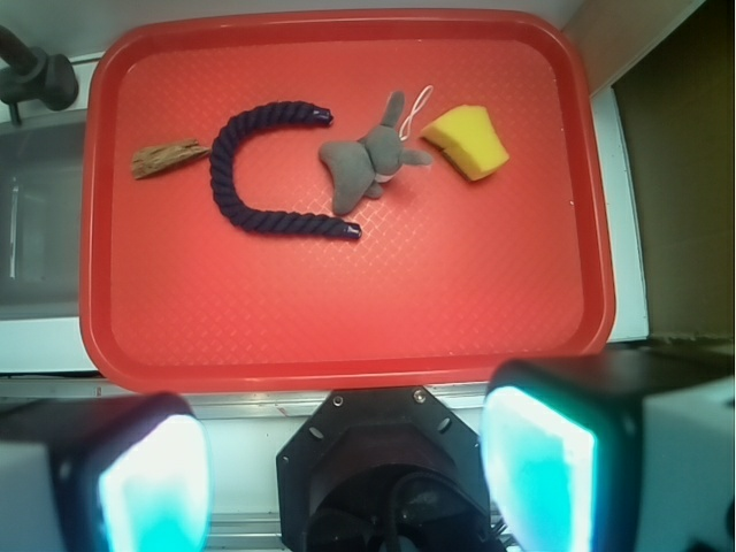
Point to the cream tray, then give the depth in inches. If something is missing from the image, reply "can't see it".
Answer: can't see it
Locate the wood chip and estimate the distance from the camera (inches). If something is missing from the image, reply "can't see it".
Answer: (168, 159), 11.2 inches
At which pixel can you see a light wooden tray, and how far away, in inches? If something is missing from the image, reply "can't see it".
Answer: can't see it
